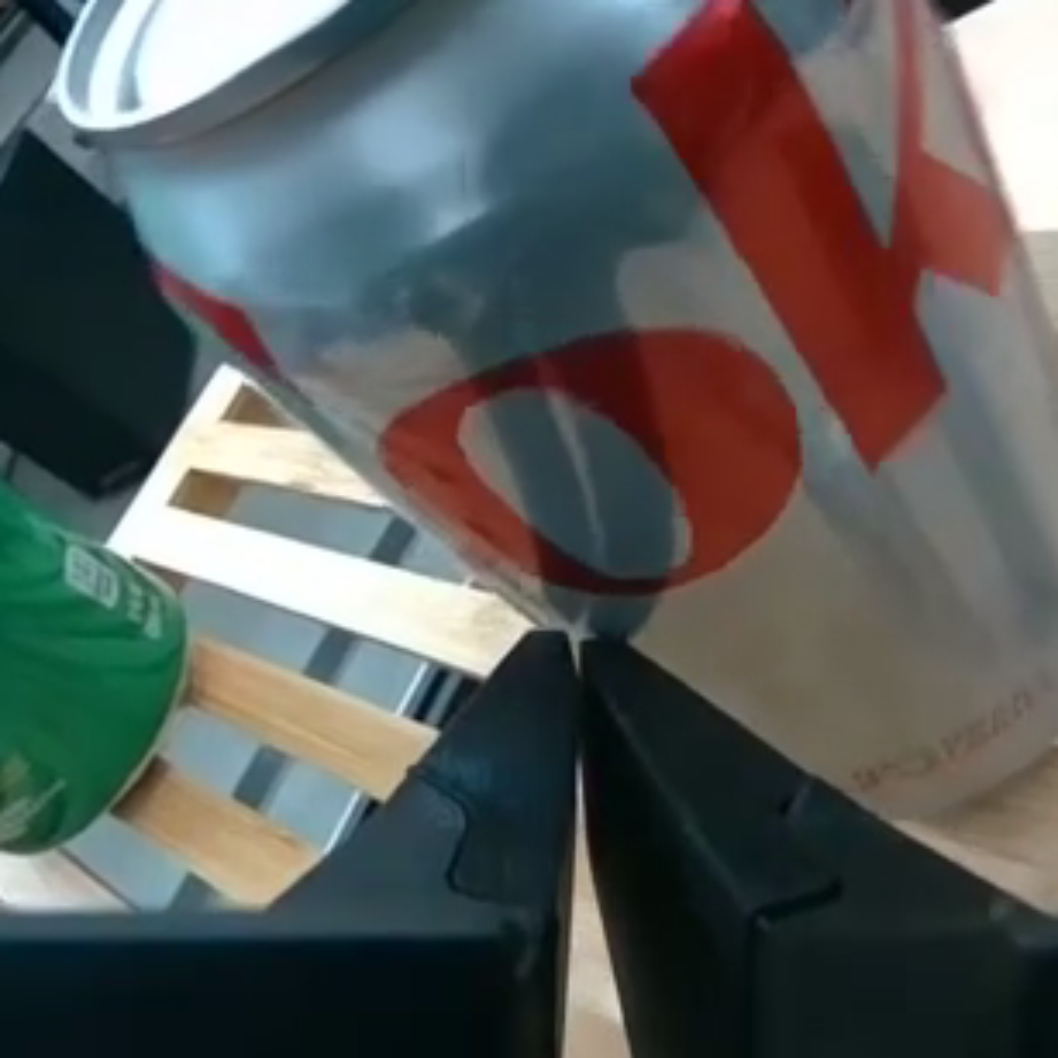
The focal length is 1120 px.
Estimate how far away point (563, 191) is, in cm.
7.9
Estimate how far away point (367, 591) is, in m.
0.226
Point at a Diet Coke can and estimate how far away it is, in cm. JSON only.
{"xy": [522, 108], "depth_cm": 7.6}
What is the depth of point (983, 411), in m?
0.102
